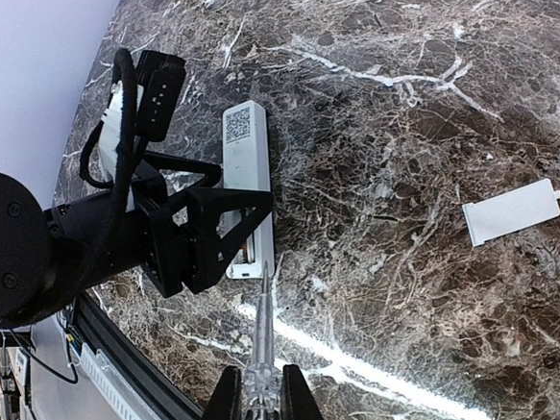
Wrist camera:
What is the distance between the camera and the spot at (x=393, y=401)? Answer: 19 centimetres or so.
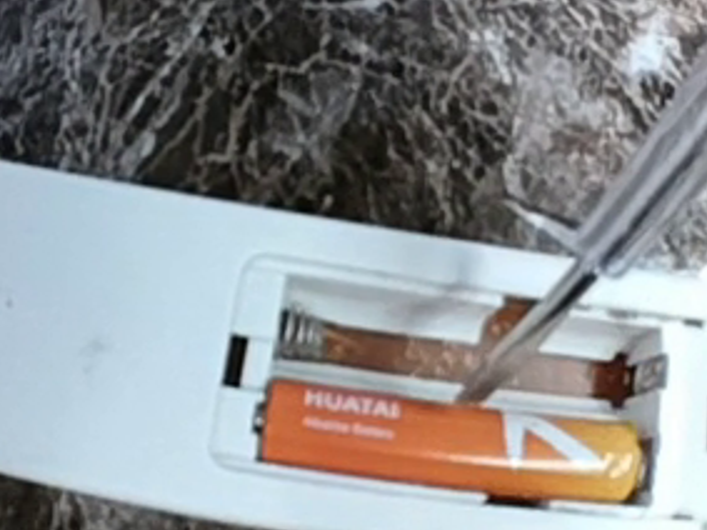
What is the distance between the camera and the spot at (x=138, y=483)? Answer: 8 centimetres or so.
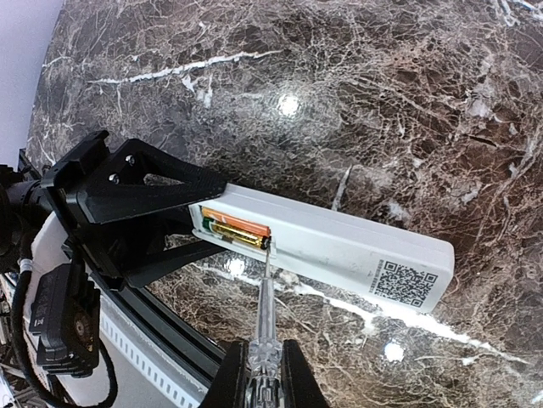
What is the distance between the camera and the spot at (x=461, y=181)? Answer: 14 centimetres or so.
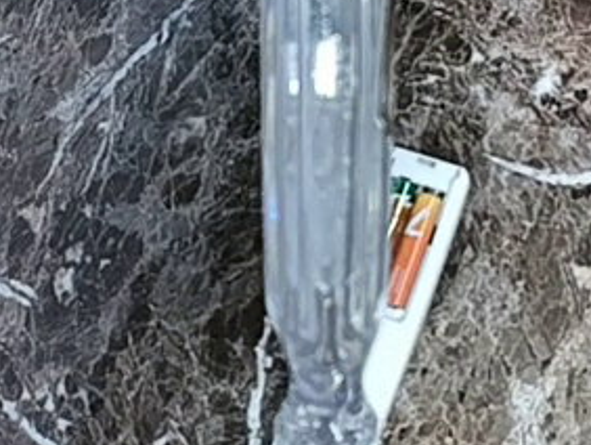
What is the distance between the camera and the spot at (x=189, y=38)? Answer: 32 centimetres or so.
